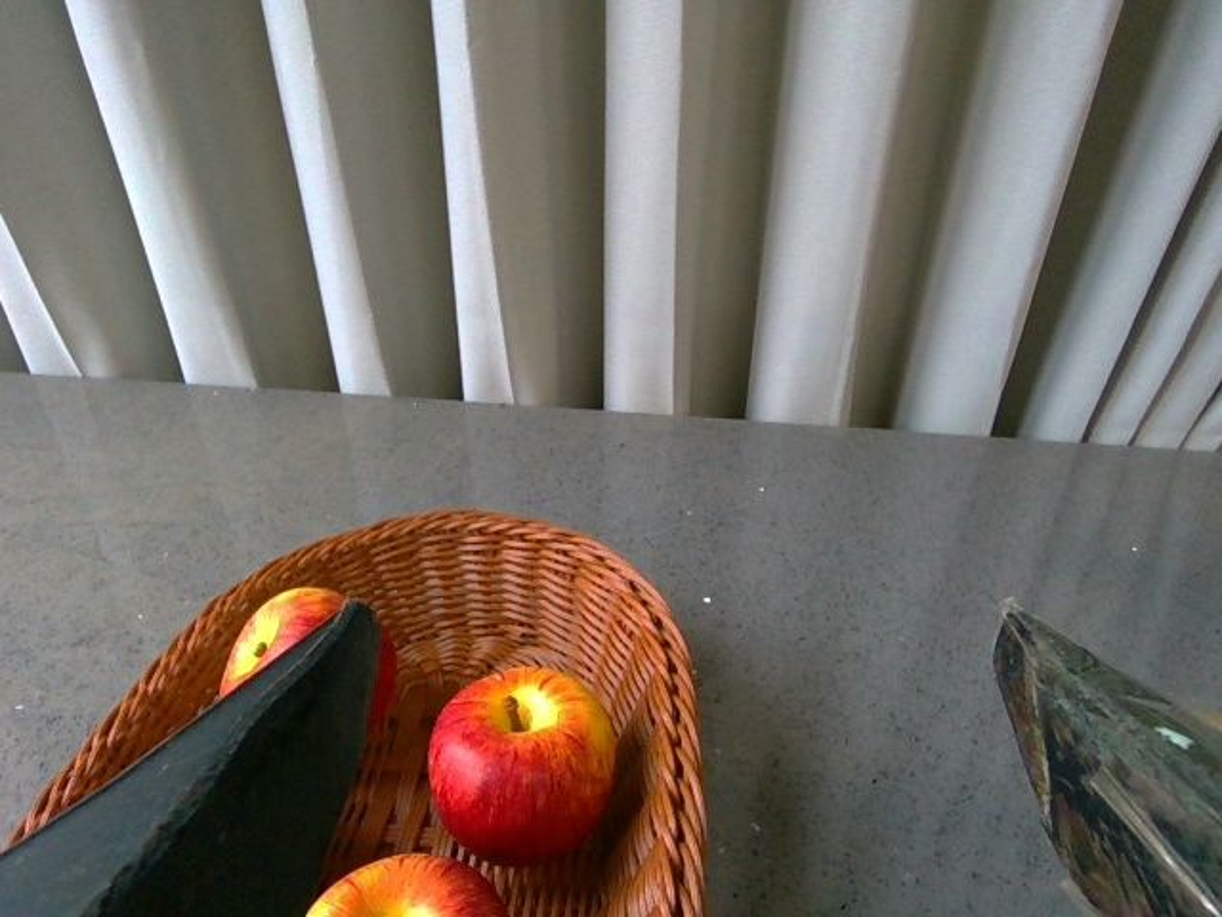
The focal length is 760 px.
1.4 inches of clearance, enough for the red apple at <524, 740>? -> nope
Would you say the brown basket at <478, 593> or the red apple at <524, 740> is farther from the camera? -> The more distant is the brown basket.
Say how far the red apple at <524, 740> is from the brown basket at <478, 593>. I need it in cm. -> It's about 15.9 centimetres.
